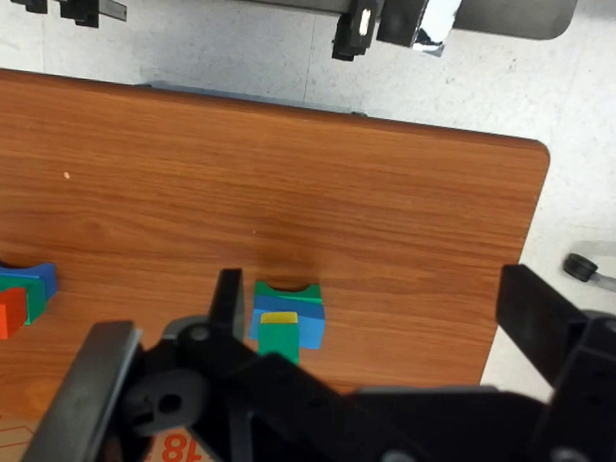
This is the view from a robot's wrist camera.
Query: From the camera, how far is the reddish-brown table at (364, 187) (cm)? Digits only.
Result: 40.1
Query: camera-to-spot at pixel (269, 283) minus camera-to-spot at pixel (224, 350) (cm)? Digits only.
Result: 32.3
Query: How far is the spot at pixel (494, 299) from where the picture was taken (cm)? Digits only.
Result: 43.5
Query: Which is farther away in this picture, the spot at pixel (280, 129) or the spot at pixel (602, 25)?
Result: spot at pixel (602, 25)
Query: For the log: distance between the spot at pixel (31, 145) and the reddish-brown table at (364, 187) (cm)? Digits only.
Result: 28.0
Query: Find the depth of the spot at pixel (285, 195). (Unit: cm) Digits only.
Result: 40.2
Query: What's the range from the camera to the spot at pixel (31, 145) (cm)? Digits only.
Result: 38.6
